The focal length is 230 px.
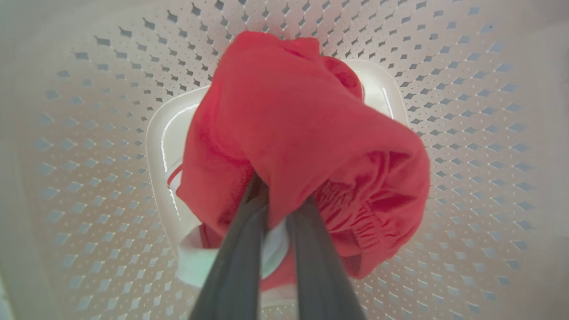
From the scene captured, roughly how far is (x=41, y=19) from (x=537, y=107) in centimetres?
26.9

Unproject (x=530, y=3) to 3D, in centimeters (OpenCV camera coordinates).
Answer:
(13.4, -8.5, 11.4)

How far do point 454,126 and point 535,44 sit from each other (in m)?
0.083

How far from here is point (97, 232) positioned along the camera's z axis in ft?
0.453

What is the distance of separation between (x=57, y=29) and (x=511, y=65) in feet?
0.835

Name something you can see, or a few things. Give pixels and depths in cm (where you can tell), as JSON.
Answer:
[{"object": "basket", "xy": [453, 85], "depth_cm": 18.5}, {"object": "red clothes", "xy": [303, 118]}]

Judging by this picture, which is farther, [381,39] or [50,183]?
[381,39]

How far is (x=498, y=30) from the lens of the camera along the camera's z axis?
0.446 ft

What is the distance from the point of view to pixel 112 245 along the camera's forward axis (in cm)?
14.7

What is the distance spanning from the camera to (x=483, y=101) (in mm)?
168

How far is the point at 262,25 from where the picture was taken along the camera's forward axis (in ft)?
0.479

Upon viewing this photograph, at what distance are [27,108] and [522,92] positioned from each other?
279mm

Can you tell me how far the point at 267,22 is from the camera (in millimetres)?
143

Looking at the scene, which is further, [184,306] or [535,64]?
[184,306]

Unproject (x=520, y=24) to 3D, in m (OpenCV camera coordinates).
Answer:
(0.138, -0.079, 0.124)

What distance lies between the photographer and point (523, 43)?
0.424 ft

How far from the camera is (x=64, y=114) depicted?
0.120 meters

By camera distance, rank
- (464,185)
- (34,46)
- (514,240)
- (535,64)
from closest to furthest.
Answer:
(34,46) < (535,64) < (514,240) < (464,185)
